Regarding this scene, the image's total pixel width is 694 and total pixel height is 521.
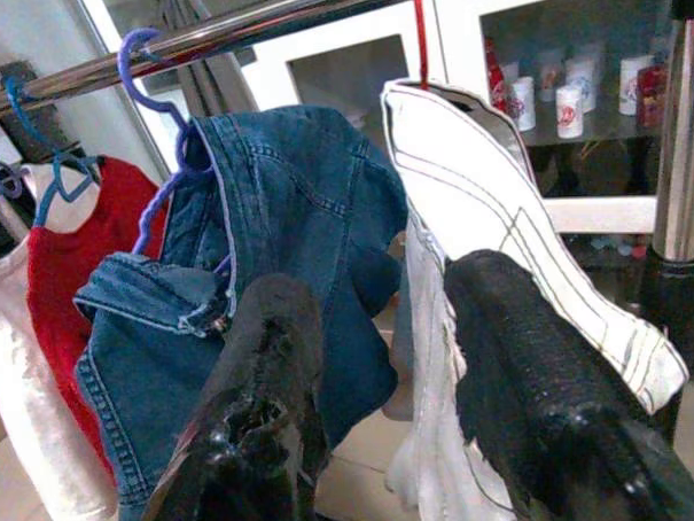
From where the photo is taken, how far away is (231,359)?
0.238 ft

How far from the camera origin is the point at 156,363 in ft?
1.125

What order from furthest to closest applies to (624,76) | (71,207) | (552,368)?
(624,76)
(71,207)
(552,368)

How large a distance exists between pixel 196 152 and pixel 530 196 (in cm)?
24.5

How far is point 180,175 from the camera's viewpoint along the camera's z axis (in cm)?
36.1

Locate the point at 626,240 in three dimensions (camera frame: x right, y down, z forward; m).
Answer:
(0.538, -0.039, 0.885)

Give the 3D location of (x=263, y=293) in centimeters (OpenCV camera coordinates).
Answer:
(-1.6, 0.6, 9.2)

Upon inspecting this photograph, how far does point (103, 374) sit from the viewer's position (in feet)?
1.081

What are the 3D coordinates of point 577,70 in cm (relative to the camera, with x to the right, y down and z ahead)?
(40.8, -33.6, 80.9)

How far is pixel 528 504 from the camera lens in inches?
2.53

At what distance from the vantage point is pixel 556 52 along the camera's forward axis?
80.3 cm

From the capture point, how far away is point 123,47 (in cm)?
30.1

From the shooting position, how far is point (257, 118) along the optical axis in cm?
36.2

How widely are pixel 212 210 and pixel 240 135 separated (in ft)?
0.282

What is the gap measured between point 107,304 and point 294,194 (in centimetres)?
15.5

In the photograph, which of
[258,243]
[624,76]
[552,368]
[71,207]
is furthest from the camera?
[624,76]

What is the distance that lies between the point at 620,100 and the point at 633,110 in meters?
0.031

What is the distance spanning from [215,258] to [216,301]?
0.084 meters

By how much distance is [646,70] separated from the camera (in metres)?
0.744

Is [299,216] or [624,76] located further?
[624,76]

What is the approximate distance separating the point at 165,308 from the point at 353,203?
0.645 feet

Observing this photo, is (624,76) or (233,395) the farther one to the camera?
(624,76)

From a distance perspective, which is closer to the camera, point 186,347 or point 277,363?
point 277,363
